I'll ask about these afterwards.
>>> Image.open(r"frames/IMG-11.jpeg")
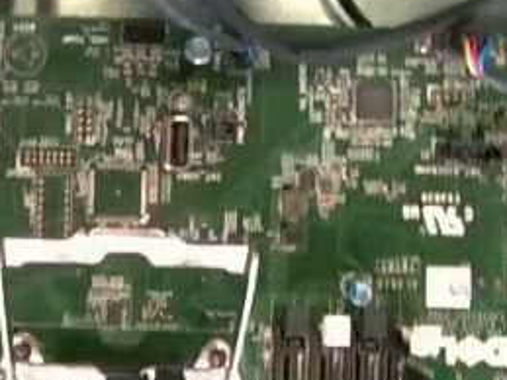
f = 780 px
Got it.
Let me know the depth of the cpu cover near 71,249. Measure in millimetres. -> Approx. 221 mm
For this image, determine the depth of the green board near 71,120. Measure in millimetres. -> Approx. 220 mm
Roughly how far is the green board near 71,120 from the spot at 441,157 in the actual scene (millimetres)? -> Approx. 108 mm
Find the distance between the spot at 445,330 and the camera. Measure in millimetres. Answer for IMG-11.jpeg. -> Approx. 244 mm
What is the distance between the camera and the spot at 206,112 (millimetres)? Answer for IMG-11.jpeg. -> Approx. 226 mm
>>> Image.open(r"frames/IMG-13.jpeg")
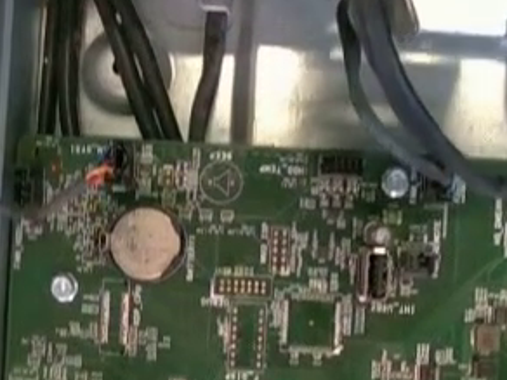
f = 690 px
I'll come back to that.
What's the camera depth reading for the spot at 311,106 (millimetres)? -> Approx. 218 mm
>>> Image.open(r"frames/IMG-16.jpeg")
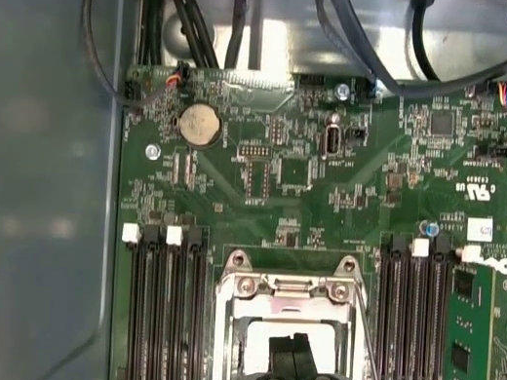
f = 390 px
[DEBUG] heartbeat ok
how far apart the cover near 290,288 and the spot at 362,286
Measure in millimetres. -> Approx. 36 mm
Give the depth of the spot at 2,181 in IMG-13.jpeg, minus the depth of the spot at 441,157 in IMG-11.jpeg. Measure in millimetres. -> -45 mm
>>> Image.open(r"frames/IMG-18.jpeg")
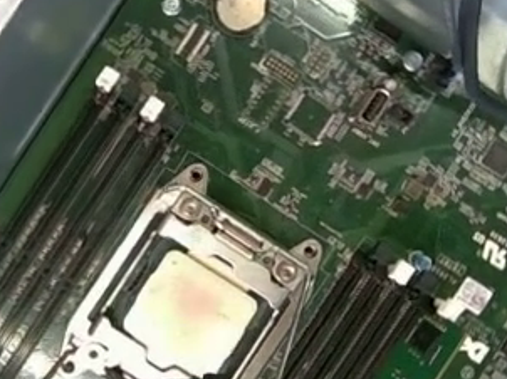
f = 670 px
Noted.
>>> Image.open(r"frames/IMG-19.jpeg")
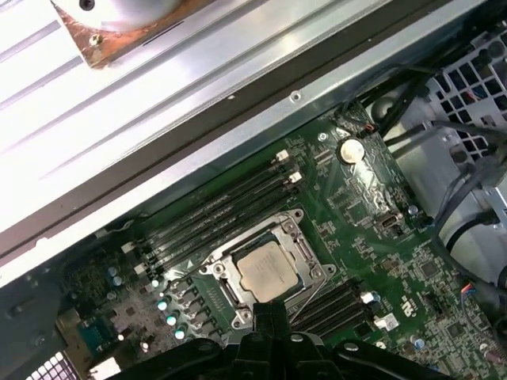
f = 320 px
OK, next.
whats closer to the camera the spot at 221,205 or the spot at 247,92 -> The spot at 247,92
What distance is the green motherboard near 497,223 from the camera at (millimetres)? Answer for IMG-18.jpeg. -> Approx. 290 mm
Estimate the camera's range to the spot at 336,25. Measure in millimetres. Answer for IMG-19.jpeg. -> Approx. 296 mm
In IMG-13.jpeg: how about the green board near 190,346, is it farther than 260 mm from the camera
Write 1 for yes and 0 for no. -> 0
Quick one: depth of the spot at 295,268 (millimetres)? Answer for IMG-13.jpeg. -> Approx. 199 mm
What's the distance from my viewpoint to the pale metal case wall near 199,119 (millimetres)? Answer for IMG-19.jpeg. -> Approx. 120 mm
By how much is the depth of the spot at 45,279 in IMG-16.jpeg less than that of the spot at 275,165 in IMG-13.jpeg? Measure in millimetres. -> 61 mm
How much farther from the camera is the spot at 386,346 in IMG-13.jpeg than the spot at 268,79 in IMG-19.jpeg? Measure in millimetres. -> 76 mm
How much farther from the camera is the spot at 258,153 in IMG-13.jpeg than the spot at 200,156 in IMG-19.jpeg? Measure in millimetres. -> 82 mm
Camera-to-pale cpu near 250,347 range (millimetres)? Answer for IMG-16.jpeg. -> Approx. 186 mm
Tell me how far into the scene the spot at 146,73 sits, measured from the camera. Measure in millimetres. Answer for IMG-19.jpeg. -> Approx. 295 mm
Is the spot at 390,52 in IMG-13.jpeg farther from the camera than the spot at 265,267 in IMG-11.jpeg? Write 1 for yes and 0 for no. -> 0
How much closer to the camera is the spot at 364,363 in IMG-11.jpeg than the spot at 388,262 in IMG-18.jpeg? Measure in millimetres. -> 36 mm
